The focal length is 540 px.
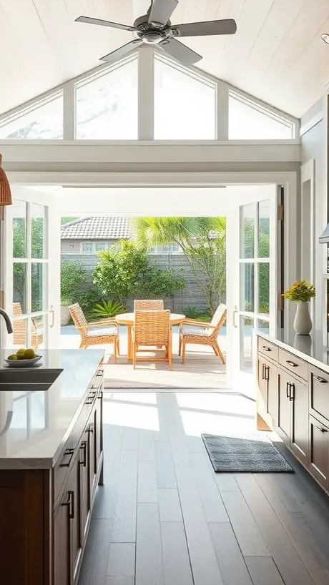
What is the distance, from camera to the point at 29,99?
469cm

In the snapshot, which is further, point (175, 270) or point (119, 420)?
point (175, 270)

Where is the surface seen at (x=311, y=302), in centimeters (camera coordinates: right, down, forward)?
(123, 9, 453)

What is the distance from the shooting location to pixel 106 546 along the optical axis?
2.57 m

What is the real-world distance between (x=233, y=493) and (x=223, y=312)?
14.9 feet

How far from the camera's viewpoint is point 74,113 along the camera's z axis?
4.73 meters

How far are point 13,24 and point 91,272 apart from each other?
8.42 m

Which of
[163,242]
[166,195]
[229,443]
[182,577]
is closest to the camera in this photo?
[182,577]

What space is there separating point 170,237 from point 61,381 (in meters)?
8.80

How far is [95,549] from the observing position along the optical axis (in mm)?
2536

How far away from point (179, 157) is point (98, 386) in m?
2.56

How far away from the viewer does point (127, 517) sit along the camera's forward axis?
2878 mm

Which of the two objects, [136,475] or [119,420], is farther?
[119,420]

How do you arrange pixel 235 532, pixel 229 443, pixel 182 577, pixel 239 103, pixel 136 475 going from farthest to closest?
pixel 239 103 > pixel 229 443 > pixel 136 475 > pixel 235 532 > pixel 182 577

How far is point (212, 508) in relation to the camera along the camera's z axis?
2997mm

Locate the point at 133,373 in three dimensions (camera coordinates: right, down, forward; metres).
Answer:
(-0.40, 1.04, 6.87)

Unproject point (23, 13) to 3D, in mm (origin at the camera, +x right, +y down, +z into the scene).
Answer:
(-927, -1843, 3452)

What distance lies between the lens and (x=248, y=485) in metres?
3.32

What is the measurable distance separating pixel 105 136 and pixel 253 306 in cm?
212

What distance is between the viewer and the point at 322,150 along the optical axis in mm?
4132

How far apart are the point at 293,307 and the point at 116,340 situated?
3505 mm

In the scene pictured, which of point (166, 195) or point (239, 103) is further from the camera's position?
point (166, 195)

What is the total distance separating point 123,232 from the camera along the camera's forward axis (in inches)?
476
